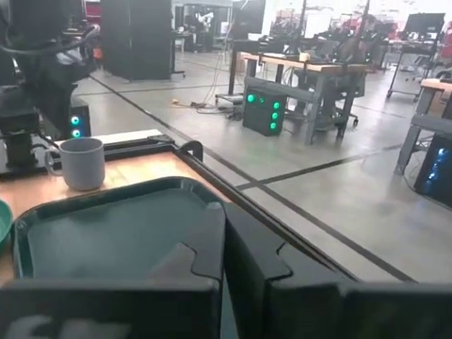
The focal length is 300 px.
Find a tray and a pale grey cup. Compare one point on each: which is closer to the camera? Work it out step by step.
Tray: pixel (117, 234), depth: about 49.9 cm
Pale grey cup: pixel (89, 180), depth: about 62.2 cm
Compare the depths: 49.9 < 62.2
Closer to the camera: tray
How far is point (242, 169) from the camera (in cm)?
278.3
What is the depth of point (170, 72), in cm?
559.3
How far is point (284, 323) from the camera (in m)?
0.051
